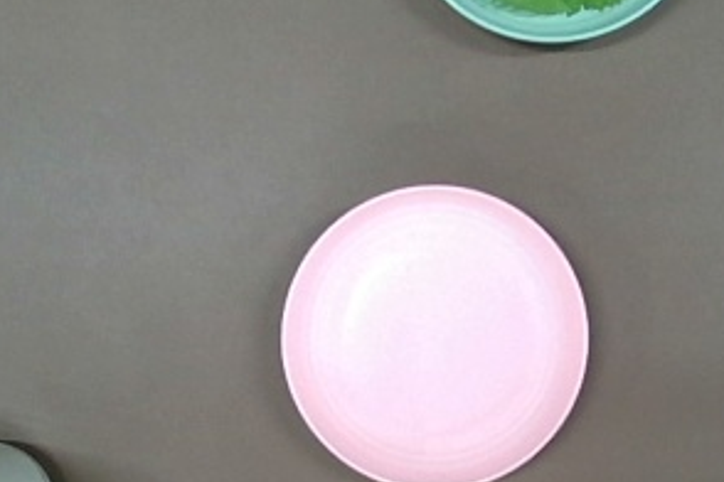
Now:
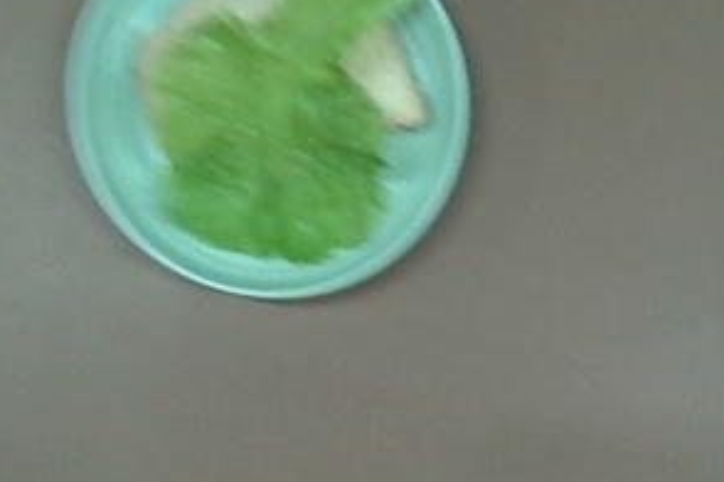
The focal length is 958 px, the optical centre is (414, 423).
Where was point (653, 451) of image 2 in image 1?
out of view
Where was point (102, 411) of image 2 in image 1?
[473, 176]
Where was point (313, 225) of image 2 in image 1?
out of view
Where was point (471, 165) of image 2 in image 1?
out of view
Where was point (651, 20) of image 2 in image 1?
out of view
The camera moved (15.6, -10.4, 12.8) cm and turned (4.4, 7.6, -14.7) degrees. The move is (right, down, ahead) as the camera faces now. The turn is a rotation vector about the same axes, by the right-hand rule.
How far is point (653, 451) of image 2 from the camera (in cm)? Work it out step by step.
Match in image 1: out of view, so can't triangulate
Depth by eye ~ 53.1 cm
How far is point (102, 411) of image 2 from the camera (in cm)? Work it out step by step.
Match in image 1: (473, 176)
Lens distortion: small
Without the rotation = (473, 176) rotated by (-4.4, -7.6, 14.7) degrees = (398, 260)
Parallax in x = 398 - 102 = 296 px
Pixels from centre = 398 - 414 = -16 px
Depth = (focal length * move right - pixels from centre * move ahead) / parallax = (958 * 15.6 - (-16) * 12.8) / 296 = (14944.8 - (-204.8)) / 296 = 15149.6 / 296 = 51.2 cm
